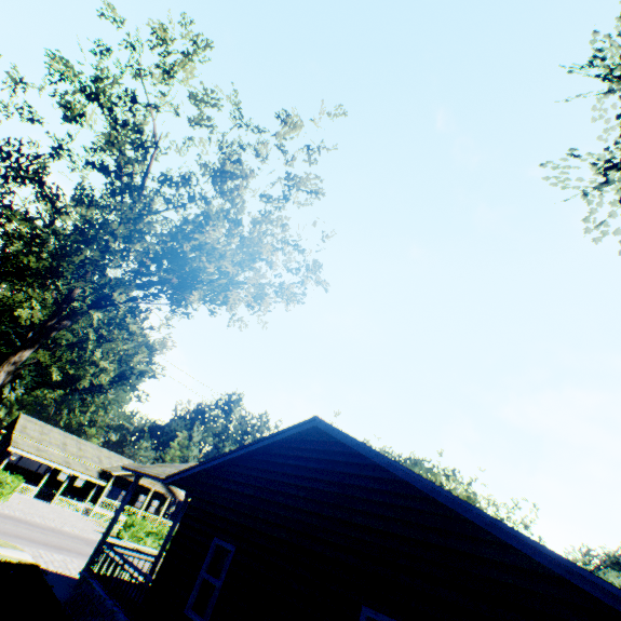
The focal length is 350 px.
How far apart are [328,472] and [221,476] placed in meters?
4.35

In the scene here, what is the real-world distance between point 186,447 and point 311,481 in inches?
2872

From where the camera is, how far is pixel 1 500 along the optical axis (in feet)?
93.8

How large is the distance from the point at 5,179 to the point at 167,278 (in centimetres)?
835

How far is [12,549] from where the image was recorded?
16.7 m

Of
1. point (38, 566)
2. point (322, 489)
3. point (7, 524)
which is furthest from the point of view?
point (7, 524)

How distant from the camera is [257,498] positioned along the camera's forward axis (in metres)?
9.48

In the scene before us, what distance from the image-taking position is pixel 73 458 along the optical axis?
1646 inches

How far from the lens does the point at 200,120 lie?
46.6ft

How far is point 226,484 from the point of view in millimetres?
10700

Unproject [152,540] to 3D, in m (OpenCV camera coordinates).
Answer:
(-14.61, 21.35, 33.44)

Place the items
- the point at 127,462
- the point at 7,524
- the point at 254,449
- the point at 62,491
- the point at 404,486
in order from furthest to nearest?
the point at 127,462 > the point at 62,491 > the point at 7,524 > the point at 254,449 > the point at 404,486

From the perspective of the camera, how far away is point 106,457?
4713cm

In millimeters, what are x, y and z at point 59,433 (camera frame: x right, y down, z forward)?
(-31622, 15491, 45274)

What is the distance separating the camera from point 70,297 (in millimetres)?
13942

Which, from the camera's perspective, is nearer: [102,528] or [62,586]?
[62,586]

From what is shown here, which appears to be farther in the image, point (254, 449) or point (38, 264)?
point (38, 264)

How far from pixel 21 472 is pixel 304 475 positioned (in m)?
44.6

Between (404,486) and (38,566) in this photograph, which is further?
(38,566)

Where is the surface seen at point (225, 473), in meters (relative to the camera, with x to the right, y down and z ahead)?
(-2.64, 5.07, 11.06)

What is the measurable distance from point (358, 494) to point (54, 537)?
25.3 metres

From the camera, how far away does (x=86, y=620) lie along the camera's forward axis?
12.4 meters

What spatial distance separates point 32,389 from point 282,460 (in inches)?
3160
